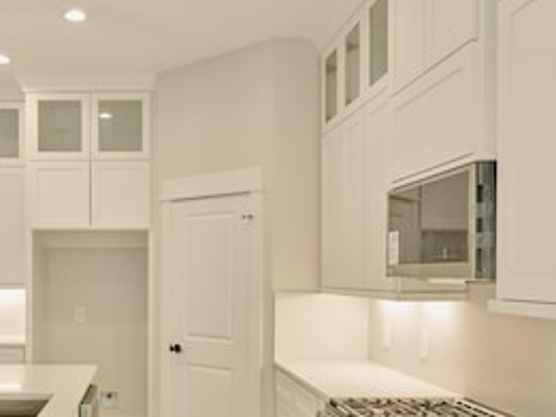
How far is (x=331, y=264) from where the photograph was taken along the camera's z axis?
3.91 m

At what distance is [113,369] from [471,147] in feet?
12.9

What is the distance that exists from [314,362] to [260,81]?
187 cm

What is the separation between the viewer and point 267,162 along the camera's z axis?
165 inches

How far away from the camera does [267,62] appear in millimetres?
4286

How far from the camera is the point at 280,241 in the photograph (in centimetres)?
412

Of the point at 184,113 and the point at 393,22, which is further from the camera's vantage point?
the point at 184,113

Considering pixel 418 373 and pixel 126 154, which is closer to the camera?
pixel 418 373

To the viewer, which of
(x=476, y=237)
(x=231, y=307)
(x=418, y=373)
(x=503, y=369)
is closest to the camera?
(x=476, y=237)

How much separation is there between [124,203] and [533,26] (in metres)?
3.34

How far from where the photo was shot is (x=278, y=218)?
13.6 feet

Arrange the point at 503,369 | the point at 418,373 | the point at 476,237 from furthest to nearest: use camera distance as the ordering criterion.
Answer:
the point at 418,373
the point at 503,369
the point at 476,237

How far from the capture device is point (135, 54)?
14.5 feet

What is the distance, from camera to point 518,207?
2093mm

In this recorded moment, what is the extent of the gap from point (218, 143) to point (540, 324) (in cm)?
259

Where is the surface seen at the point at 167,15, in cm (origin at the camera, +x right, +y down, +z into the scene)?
(-69, -115, 384)

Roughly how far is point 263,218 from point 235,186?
0.32 meters

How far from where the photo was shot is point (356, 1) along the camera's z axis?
3.68 metres

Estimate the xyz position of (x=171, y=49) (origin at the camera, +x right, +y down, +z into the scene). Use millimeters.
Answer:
(-757, -1082, 4385)

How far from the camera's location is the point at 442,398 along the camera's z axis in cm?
291

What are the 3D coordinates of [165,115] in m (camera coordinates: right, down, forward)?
(-0.88, -0.70, 4.77)

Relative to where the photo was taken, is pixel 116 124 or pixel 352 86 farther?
pixel 116 124

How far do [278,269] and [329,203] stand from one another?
521 mm
